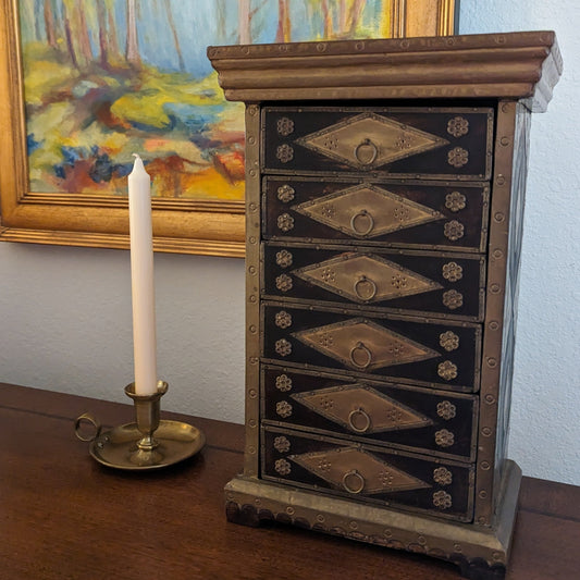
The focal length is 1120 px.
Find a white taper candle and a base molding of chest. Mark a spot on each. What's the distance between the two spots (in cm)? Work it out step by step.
White taper candle: pixel (142, 278), depth ≈ 104.8 cm
Base molding of chest: pixel (383, 521), depth ≈ 92.0 cm
Difference across the image ≈ 29.5 cm
Depth difference = 104.8 - 92.0 = 12.8 cm
Total distance = √(difference across the image² + depth difference²) = √(29.5² + 12.8²) = 32.2 cm
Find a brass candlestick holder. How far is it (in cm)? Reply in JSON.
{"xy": [143, 436], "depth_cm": 112.5}
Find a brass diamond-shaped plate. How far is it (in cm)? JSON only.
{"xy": [370, 140], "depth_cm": 88.1}
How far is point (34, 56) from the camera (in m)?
1.293
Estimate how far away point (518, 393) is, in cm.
115.6
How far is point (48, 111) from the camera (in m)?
1.302
